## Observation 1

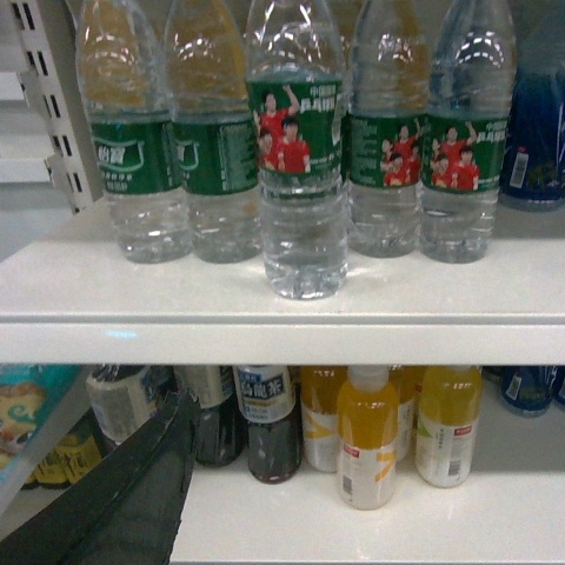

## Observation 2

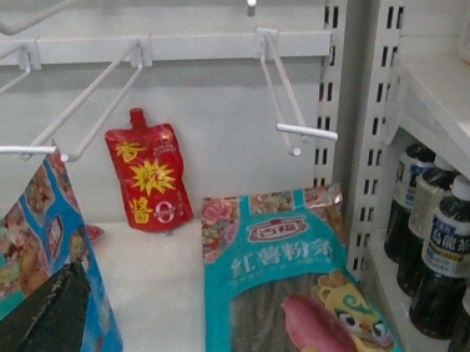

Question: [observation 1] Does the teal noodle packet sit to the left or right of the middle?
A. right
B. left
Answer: B

